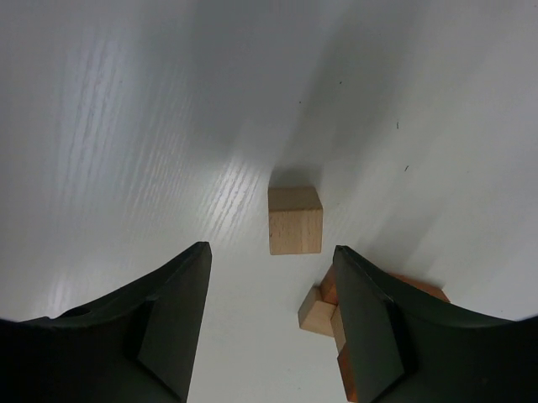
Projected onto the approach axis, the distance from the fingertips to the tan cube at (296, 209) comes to 35 mm.
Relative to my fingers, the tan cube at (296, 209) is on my right.
